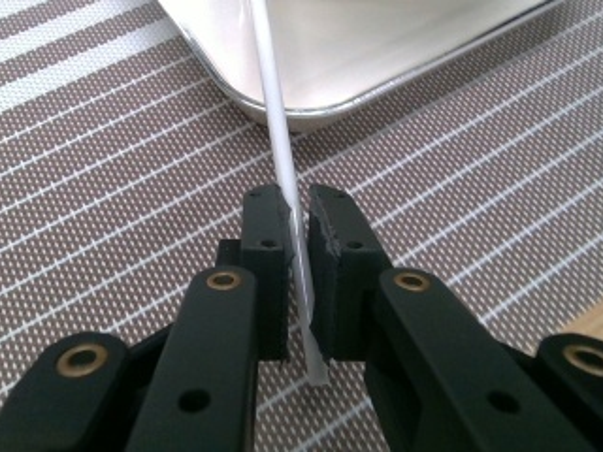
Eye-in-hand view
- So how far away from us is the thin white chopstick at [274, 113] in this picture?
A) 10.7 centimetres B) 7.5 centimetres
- A
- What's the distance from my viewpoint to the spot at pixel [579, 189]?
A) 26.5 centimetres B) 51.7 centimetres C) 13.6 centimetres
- C
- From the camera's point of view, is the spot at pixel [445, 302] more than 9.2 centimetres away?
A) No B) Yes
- A
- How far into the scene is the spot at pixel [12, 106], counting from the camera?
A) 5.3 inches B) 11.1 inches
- A
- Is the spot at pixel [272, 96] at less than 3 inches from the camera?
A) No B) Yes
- A
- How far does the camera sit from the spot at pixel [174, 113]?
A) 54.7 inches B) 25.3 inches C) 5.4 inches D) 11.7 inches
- C
